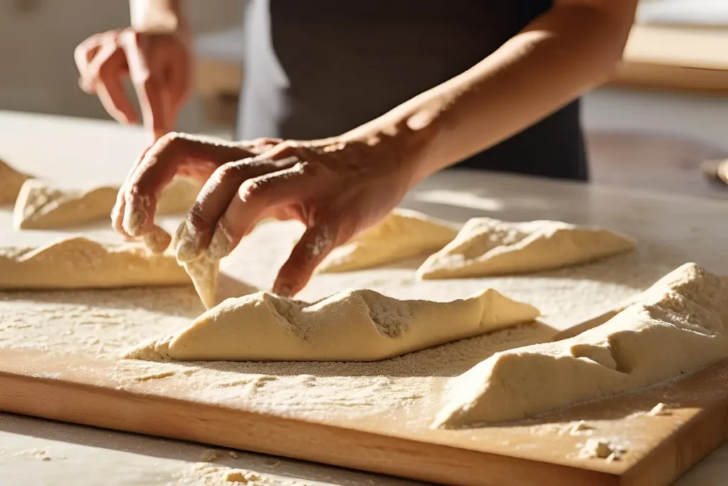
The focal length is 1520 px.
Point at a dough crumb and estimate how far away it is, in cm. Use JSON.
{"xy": [601, 450], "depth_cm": 71.9}
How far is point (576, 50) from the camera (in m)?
1.028
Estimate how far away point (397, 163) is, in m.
0.925
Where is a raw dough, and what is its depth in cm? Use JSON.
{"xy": [334, 327], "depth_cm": 82.5}
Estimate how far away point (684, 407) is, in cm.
76.6
